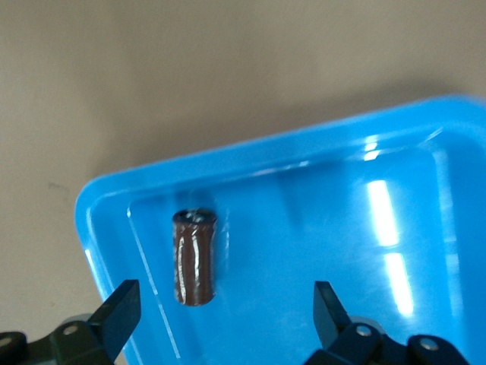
What is the longest dimension of the capacitor in centimetres? Roughly is fine. Answer: 7 cm
Set the gripper width for the capacitor: how wide is it in centimetres? Roughly is fine. Answer: 3 cm
How far away does the capacitor sit from the point where this was shot in centimetres? Roughly is fine. Answer: 19 cm
